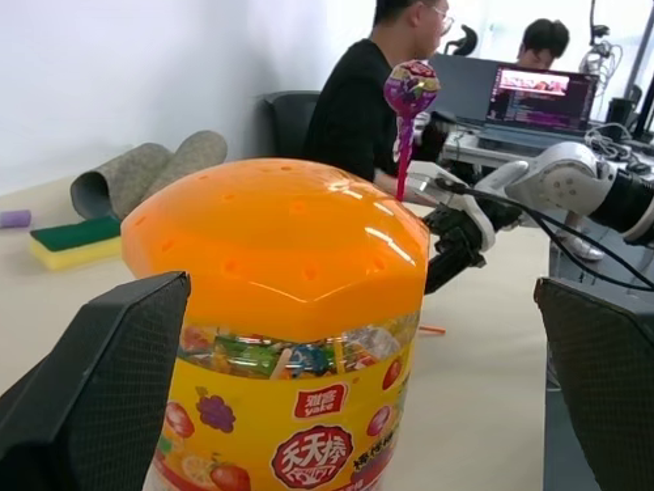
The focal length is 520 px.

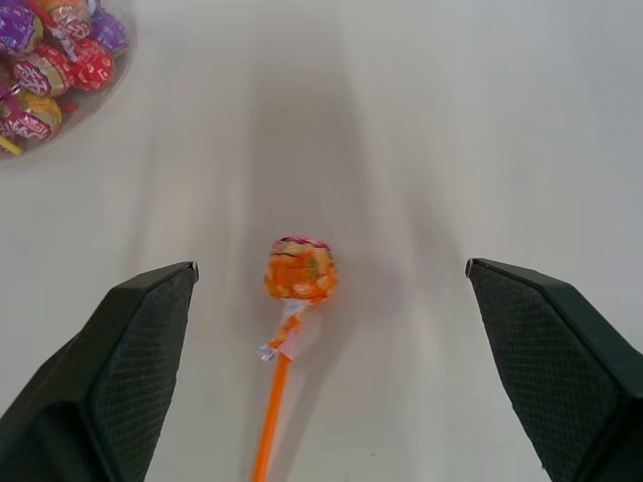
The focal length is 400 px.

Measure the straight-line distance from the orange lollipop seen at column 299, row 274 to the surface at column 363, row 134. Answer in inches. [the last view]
3.1 inches
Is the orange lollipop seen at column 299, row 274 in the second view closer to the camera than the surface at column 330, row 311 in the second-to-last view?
yes
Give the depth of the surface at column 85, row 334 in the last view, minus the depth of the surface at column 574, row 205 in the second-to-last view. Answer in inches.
-15.3 inches
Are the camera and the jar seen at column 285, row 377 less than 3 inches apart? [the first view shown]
no
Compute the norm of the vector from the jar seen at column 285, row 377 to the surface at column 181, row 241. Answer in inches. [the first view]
2.3 inches
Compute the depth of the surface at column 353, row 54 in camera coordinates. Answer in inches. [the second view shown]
8.0 inches
